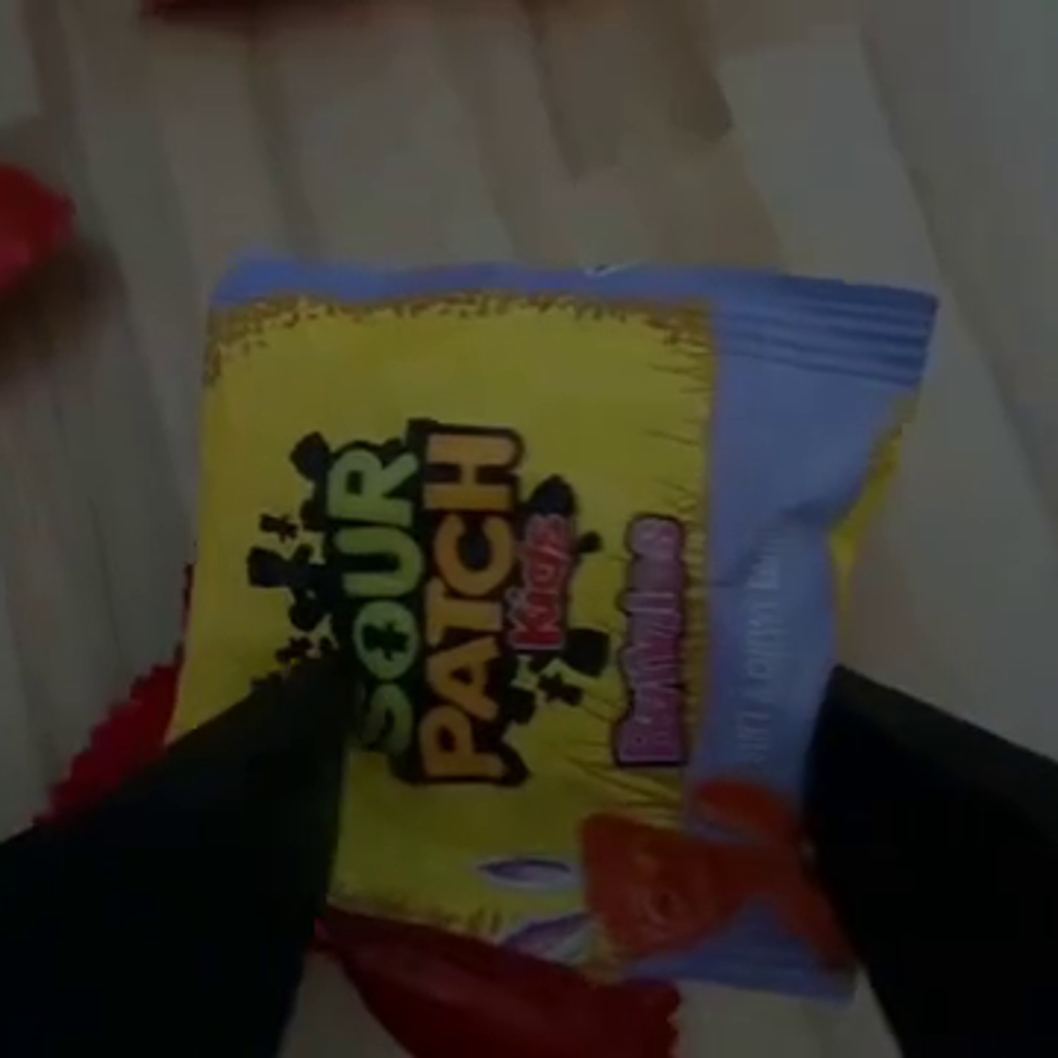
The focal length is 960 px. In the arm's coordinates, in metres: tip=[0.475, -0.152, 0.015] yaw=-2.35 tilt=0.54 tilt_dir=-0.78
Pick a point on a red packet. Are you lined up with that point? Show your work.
Red packet: at (509, 985)
Spot straight below the gripper: (580, 696)
Gap right in the image ≈ -0.008 m
Gap up in the image ≈ -0.030 m
Image right, in the arm's axes = (cos(yaw), sin(yaw)) = (cos(-2.35), sin(-2.35)) = (-0.703, -0.711)
Image up, in the arm's axes = (-sin(yaw), cos(yaw)) = (0.711, -0.703)
Move = gap right × image right + gap up × image up = -0.008 × (-0.703, -0.711) + (-0.030) × (0.711, -0.703) = (-0.016, 0.027) m
Goal = tip + move = (0.475, -0.152) + (-0.016, 0.027) = (0.459, -0.125) m
Length of the move = √((-0.016)² + 0.027²) = 0.031 m
Lined up (within 0.02 m)? 0.031 ≥ 0.02, so no
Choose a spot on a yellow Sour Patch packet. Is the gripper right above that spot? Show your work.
Yellow Sour Patch packet: at (480, 589)
Spot straight below the gripper: (580, 696)
Gap right in the image ≈ -0.011 m
Gap up in the image ≈ 0.010 m
Image right, in the arm's axes = (cos(yaw), sin(yaw)) = (cos(-2.35), sin(-2.35)) = (-0.703, -0.711)
Image up, in the arm's axes = (-sin(yaw), cos(yaw)) = (0.711, -0.703)
Move = gap right × image right + gap up × image up = -0.011 × (-0.703, -0.711) + 0.010 × (0.711, -0.703) = (0.015, 0.001) m
Goal = tip + move = (0.475, -0.152) + (0.015, 0.001) = (0.490, -0.151) m
Length of the move = √(0.015² + 0.001²) = 0.015 m
Lined up (within 0.02 m)? 0.015 < 0.02, so yes
